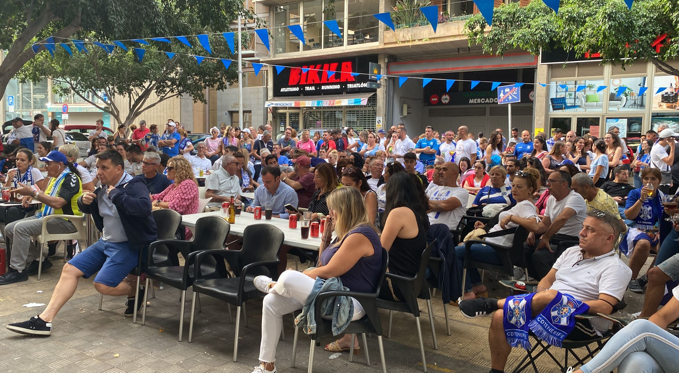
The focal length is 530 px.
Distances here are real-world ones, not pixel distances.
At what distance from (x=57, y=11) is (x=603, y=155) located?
10969mm

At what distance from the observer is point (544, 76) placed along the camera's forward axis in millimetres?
18750

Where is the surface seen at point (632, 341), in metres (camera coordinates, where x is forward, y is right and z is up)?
(2.73, 1.51, -0.80)

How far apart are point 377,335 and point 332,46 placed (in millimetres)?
21959

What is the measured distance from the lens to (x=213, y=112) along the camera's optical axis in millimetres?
33656

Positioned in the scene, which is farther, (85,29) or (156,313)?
(85,29)

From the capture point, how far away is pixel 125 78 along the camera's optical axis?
24.0m

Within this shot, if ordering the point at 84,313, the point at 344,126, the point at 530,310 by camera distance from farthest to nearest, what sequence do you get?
the point at 344,126, the point at 84,313, the point at 530,310

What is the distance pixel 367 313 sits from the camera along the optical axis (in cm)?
349

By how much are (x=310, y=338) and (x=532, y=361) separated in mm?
1609

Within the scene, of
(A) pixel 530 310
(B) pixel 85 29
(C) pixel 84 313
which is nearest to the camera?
(A) pixel 530 310

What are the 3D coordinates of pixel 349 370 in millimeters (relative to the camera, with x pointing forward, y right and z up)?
(3750, 73, -1302)

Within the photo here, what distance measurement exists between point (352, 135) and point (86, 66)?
587 inches

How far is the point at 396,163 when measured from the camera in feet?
21.1

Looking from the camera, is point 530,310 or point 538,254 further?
point 538,254

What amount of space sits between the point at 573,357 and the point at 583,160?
7.52 m

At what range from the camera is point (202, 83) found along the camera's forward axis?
26.8 m

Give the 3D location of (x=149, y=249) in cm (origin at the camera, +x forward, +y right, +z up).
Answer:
(461, -165, -55)

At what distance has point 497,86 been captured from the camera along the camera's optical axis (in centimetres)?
2175

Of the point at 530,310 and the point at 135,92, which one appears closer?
the point at 530,310

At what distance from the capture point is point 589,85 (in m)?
18.1

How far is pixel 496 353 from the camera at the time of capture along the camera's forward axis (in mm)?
3373

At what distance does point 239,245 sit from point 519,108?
19332mm
